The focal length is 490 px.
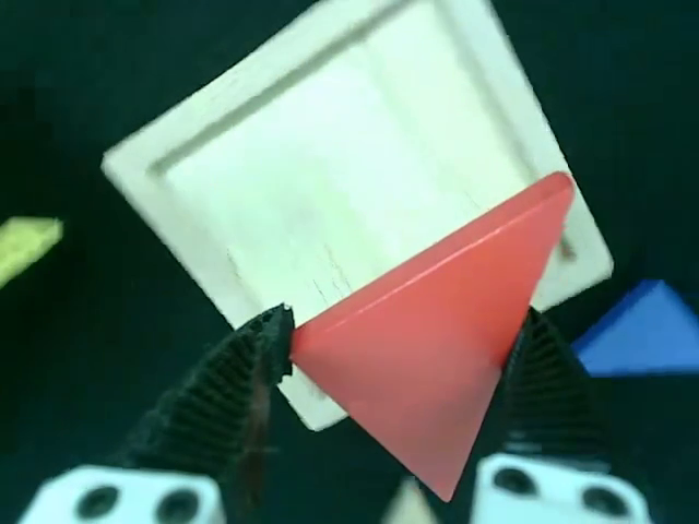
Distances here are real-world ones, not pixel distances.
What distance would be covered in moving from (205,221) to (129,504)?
0.108m

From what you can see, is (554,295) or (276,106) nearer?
(276,106)

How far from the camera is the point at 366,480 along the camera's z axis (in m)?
0.205

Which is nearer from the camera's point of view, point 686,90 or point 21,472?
point 686,90

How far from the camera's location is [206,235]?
6.65 inches

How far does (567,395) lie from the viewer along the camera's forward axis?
0.095 meters

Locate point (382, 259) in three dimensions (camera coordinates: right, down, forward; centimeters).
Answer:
(1.4, 0.2, 17.7)

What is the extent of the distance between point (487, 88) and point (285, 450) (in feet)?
0.506

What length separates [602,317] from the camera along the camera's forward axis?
19.0cm

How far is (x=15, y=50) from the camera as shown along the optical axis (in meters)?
0.152

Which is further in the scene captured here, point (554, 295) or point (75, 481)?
point (554, 295)

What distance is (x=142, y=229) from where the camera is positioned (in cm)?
17.0

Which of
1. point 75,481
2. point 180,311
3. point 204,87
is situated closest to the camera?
point 75,481

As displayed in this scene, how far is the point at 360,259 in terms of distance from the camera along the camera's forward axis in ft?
0.579

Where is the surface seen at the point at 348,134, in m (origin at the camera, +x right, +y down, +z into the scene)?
(0.002, -0.040, 0.164)

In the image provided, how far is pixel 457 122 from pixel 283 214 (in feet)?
0.216

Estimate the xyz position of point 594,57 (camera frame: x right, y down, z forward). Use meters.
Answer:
(0.082, -0.065, 0.163)

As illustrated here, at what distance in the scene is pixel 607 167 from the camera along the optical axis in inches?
6.84

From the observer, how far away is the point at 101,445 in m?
0.193

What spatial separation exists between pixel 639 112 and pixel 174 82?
0.154m

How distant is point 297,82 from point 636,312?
0.144 m

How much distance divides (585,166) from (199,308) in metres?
0.145

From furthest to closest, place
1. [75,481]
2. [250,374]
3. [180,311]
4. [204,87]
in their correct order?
1. [180,311]
2. [204,87]
3. [250,374]
4. [75,481]
